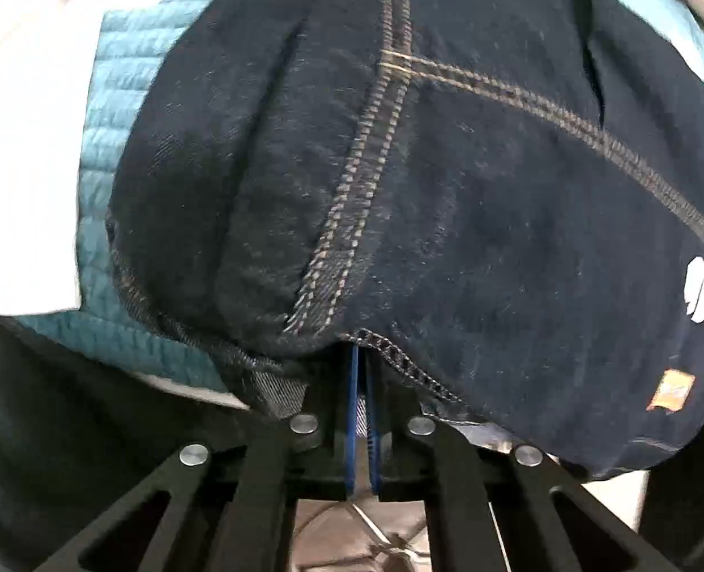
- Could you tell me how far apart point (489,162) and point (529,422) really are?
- I get 3.9 inches.
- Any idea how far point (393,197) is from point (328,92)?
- Around 1.5 inches, point to point.
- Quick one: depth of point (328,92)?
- The depth is 3.7 inches.
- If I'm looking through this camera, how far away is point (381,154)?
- That's 3.8 inches.
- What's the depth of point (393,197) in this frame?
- Roughly 3.9 inches from the viewpoint.
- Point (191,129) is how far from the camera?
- About 3.7 inches.
